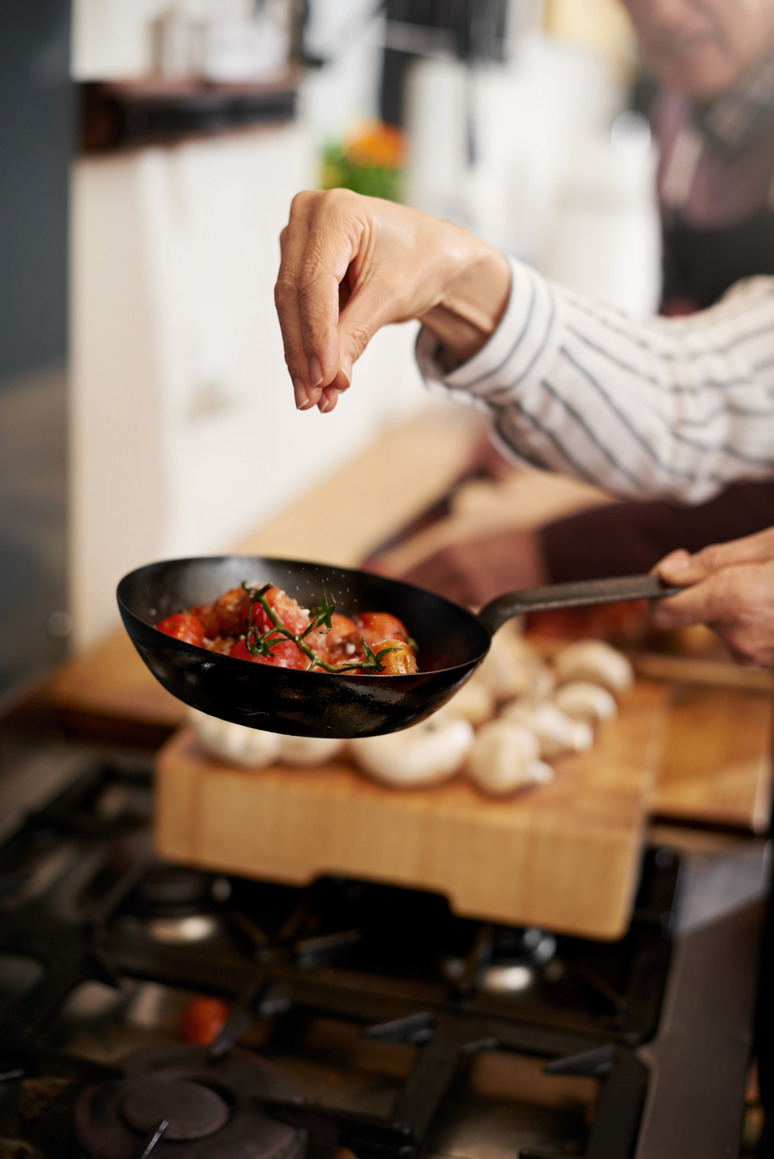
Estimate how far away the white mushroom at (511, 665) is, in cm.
102.4
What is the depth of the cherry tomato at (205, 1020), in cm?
74.5
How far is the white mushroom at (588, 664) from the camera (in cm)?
107.3
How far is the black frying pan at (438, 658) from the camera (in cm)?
60.4
